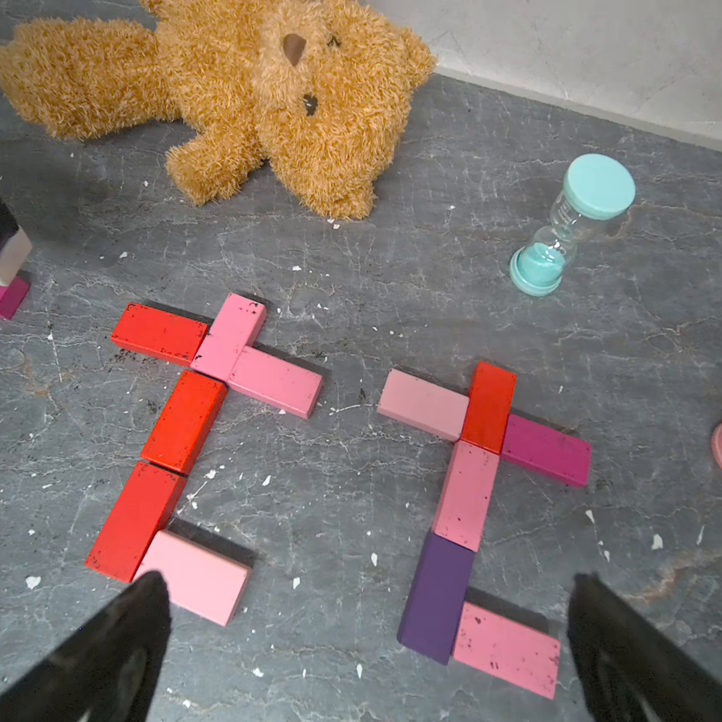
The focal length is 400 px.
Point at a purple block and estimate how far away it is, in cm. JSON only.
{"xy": [436, 594], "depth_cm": 24.3}
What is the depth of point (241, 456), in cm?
27.6
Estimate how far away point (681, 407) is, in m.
0.314
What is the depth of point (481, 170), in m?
0.384
